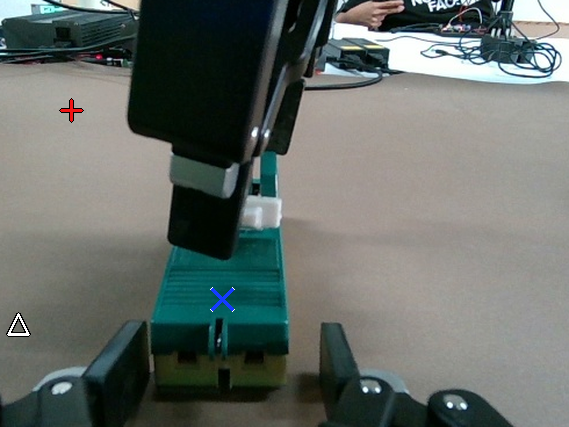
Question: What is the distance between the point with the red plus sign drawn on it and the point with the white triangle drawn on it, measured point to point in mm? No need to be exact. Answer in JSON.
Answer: {"answer_mm": 311}

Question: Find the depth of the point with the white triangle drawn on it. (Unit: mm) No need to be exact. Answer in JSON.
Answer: {"answer_mm": 174}

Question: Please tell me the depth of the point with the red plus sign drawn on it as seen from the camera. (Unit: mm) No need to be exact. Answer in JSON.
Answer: {"answer_mm": 429}

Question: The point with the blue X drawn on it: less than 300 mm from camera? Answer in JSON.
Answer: {"answer": true}

